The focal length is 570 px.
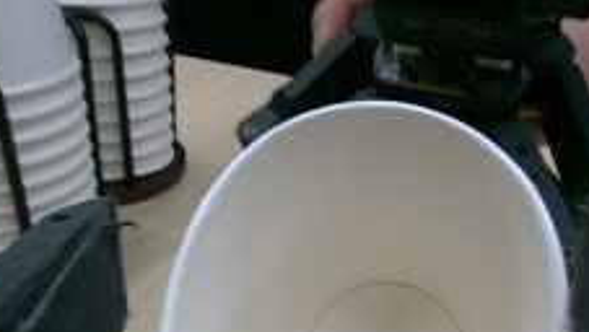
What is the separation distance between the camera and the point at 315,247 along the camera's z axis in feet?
0.495

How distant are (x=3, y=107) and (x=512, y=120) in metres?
0.213

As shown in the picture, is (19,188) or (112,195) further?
(112,195)

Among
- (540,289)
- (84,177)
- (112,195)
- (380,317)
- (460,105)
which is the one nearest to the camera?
(540,289)

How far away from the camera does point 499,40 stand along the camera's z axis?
15.2 centimetres

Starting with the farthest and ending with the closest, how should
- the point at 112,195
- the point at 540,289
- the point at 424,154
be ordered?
the point at 112,195 > the point at 424,154 > the point at 540,289

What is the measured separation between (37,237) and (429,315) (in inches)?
4.19

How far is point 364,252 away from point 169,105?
271mm

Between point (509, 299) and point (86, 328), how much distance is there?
8.9 cm

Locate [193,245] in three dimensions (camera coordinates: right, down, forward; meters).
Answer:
(-0.023, 0.018, 0.130)

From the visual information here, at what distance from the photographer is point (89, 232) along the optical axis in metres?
0.084

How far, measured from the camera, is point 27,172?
0.907ft

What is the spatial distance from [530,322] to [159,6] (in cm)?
31.0

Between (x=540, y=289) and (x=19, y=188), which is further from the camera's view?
(x=19, y=188)

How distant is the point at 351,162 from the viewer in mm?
138

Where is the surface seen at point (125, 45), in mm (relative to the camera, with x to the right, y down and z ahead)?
(-101, -72, 341)

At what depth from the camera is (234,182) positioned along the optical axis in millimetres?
134

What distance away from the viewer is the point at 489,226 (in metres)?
0.126

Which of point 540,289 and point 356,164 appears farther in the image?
point 356,164

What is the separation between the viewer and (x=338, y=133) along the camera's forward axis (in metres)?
0.134

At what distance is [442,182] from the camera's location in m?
0.132

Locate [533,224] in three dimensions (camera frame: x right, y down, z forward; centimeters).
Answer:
(4.8, 1.2, 11.2)
